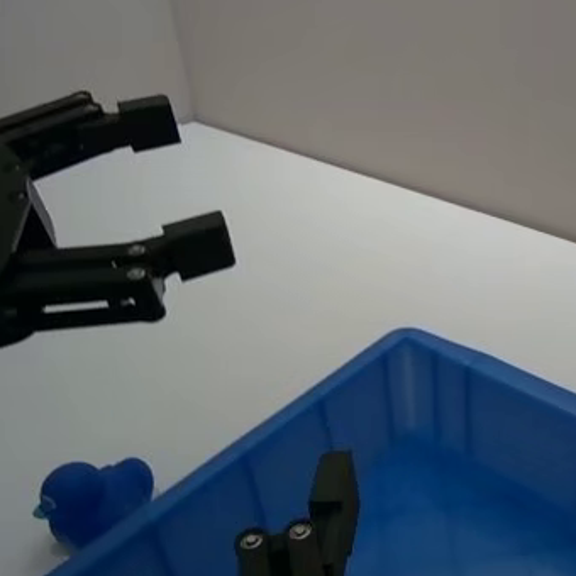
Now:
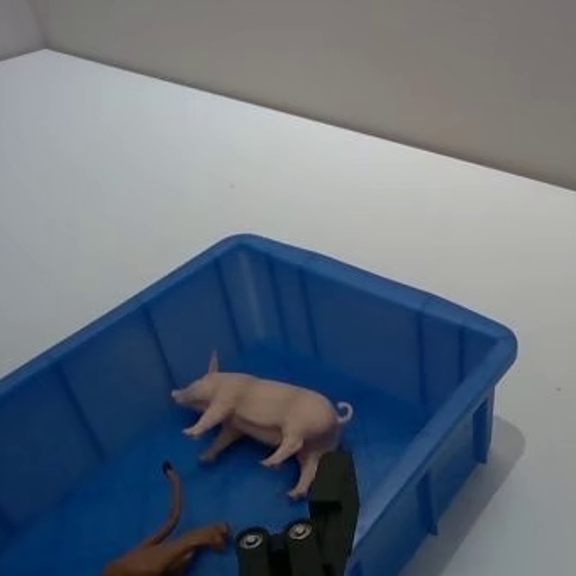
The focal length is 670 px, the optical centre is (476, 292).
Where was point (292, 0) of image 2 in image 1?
[439, 92]
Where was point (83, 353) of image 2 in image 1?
[268, 447]
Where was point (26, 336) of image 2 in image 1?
[189, 410]
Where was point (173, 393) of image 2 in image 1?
hidden
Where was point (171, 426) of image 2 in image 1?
hidden
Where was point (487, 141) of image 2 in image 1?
out of view
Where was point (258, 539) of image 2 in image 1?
on the gripper
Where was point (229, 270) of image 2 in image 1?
[394, 365]
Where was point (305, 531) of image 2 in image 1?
on the gripper
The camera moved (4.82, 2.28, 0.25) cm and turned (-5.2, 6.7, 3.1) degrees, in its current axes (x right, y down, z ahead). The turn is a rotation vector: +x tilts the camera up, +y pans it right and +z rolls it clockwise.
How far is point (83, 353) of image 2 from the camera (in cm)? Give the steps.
Same point in image 1: (268, 447)
Lens distortion: small
Corrected for the turn = (268, 447) rotated by (5.2, -6.7, -3.1) degrees = (191, 403)
Disparity in x = 191 - 83 = 108 px
Pixels from centre = 191 - 476 = -285 px
Depth = (focal length * move right - pixels from centre * move ahead) / disparity = (670 * 4.82 - (-285) * 0.25) / 108 = (3229.4 - (-71.25)) / 108 = 3300.65 / 108 = 30.6 cm
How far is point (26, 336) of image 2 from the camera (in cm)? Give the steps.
Same point in image 1: (189, 410)
Lens distortion: too large to triangulate
Estimated depth ~ 41.8 cm
